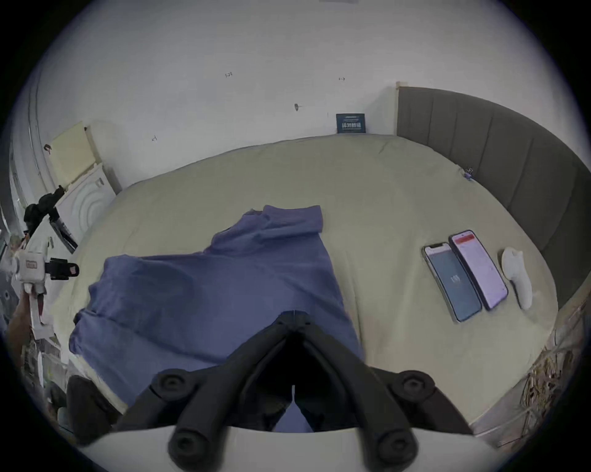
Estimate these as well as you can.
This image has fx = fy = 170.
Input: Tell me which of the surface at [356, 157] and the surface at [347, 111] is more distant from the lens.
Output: surface at [347, 111]
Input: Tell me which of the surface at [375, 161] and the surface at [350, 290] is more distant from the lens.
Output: surface at [375, 161]
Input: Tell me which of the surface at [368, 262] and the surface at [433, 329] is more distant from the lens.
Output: surface at [368, 262]
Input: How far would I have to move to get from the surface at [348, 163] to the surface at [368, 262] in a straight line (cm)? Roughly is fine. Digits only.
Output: 39
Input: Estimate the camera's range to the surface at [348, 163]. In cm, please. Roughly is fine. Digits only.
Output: 52
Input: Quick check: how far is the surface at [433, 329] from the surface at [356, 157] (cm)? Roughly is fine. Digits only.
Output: 55
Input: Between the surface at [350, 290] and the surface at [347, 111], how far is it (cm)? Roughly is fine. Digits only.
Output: 101
